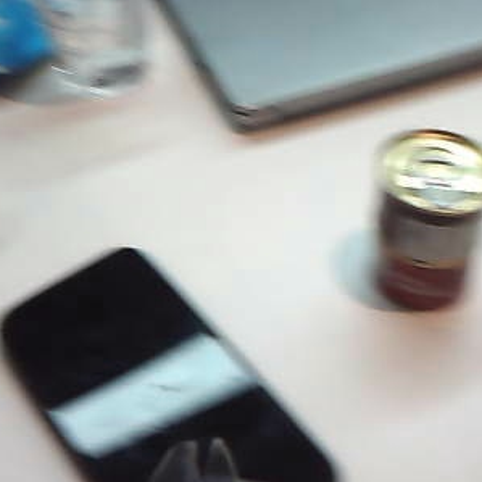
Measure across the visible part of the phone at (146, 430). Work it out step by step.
Real size ≈ 8.1 cm
Endpoints: (88, 479), (238, 354)
Size in the image = √((238 − 88)² + (479 − 354)²) = 195 px
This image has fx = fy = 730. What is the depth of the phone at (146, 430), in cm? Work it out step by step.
Depth = focal length × real size / size in the image = 730 × 8.1 / 195 = 30.3 cm
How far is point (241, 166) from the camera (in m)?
0.436
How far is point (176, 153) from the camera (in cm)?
44.5
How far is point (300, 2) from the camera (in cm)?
52.3
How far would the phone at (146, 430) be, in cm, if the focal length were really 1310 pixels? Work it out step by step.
Depth = focal length × real size / size in the image = 1310 × 8.1 / 195 = 54.4 cm
